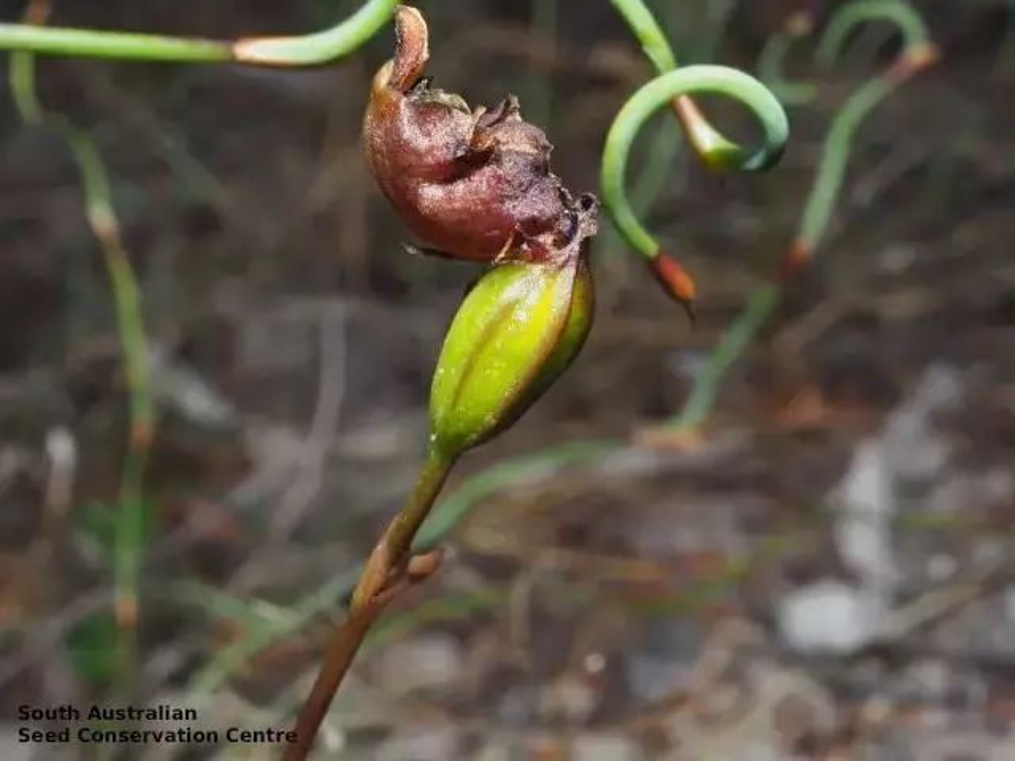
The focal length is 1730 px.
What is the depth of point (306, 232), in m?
0.188
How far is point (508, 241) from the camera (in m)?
0.083
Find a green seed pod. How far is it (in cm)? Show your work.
Location: (508, 347)
Opposite edges: (433, 446), (578, 256)
Apparent size = sqrt((578 - 433)^2 + (446 - 256)^2) = 239 px
True size ≈ 1.1 cm
Depth = focal length * true size / apparent size = 1730 * 1.1 / 239 = 8.0 cm
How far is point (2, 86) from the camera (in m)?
0.177
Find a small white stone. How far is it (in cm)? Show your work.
Location: (830, 617)
Opposite edges: (779, 622), (882, 614)
Apparent size = sqrt((882 - 779)^2 + (622 - 614)^2) = 103 px
True size ≈ 1.0 cm
Depth = focal length * true size / apparent size = 1730 * 1.0 / 103 = 16.8 cm
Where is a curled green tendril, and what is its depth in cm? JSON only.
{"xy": [660, 100], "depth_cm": 8.3}
